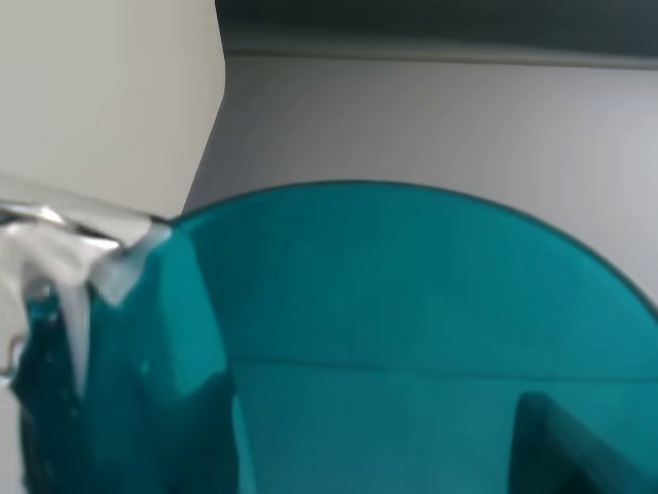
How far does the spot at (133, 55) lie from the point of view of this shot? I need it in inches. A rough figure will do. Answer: 15 inches
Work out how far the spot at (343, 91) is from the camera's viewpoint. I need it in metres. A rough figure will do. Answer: 0.62 metres
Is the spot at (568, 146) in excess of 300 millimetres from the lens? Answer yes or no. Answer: Yes
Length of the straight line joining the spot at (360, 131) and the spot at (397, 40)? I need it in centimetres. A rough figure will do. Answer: 10 centimetres
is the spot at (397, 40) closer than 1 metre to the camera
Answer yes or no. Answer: Yes
